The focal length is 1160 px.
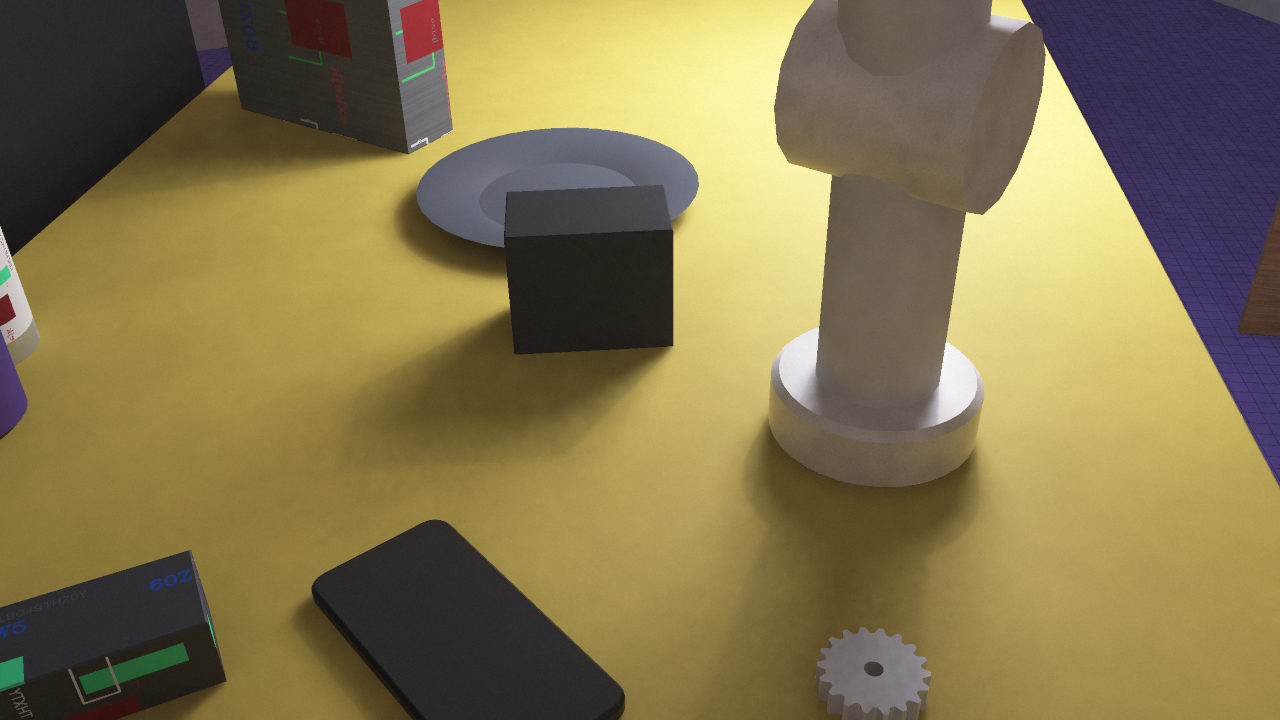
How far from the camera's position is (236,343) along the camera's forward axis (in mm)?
689

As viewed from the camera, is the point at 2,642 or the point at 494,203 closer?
the point at 2,642

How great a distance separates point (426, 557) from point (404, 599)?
2.6 cm

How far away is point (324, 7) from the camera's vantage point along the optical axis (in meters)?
0.883

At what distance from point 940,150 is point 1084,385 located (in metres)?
0.234

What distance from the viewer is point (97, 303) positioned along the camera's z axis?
2.396 ft

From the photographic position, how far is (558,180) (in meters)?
0.859

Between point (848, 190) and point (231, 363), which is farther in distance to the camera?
point (231, 363)

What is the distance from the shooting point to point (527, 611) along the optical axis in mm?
495

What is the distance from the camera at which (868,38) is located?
1.539 feet

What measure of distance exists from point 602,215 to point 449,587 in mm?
239

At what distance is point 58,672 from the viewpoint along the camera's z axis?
437 millimetres

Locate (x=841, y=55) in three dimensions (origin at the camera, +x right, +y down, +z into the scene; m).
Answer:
(0.084, -0.127, 0.485)

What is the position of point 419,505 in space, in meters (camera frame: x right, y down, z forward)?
(-0.107, 0.071, 0.565)

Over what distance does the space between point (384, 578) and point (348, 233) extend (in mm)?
356

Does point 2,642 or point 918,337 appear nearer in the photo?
point 2,642

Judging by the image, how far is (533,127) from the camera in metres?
0.954
